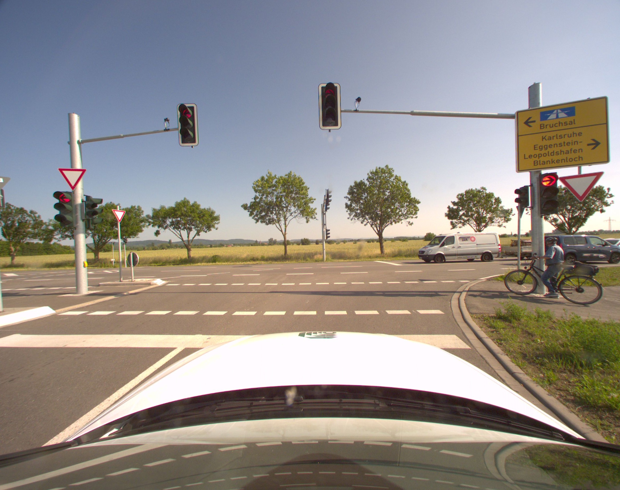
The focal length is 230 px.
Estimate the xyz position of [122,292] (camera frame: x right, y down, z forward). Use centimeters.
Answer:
(-648, 164, 784)

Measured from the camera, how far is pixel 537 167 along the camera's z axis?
21.7ft

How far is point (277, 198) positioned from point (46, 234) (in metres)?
37.4

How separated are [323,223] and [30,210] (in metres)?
47.8

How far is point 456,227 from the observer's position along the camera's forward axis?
35.1 meters

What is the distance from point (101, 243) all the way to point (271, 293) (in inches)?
1630

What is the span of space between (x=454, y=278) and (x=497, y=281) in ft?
4.51

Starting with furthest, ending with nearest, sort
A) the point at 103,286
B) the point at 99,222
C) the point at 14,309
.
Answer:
the point at 103,286, the point at 99,222, the point at 14,309

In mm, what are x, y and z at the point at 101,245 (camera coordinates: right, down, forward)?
(-32062, 297, 34897)

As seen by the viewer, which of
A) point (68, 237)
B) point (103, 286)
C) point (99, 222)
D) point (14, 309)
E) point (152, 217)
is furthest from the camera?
point (68, 237)

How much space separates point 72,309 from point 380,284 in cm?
906

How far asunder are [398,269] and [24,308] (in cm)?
1448

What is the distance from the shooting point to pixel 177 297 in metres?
7.01

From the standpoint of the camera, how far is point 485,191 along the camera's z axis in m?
32.2

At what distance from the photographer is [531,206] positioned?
35938 mm

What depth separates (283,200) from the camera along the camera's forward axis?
3636cm

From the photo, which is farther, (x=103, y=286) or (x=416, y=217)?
(x=416, y=217)

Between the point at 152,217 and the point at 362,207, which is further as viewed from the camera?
the point at 362,207

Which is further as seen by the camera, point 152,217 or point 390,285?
point 152,217

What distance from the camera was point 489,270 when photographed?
1238 centimetres

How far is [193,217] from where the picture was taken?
110 feet

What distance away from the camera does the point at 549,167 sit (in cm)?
654

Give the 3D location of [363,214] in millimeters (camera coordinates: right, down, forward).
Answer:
(7651, -4407, 36191)
